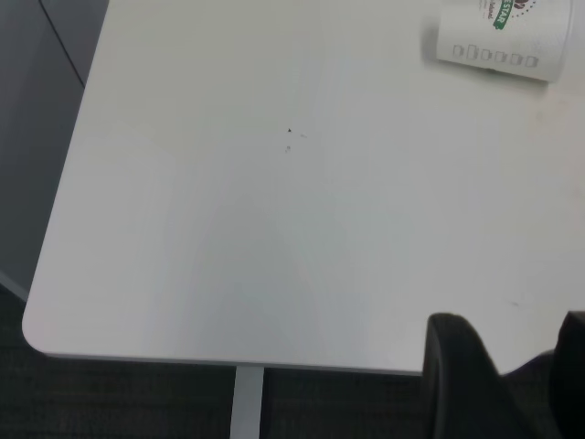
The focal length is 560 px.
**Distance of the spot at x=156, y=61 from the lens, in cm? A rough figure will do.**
61 centimeters

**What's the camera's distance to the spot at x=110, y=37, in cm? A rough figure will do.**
63 centimeters

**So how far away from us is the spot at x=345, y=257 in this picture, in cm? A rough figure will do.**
50 centimeters

